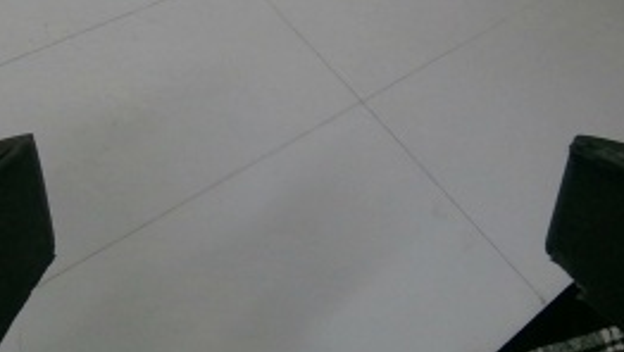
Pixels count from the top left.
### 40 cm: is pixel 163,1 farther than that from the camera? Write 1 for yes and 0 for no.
0

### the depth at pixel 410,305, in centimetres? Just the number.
18.6

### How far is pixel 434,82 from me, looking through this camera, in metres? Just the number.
0.241

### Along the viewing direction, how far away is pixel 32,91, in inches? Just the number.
7.8

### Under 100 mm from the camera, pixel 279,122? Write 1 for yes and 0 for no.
0

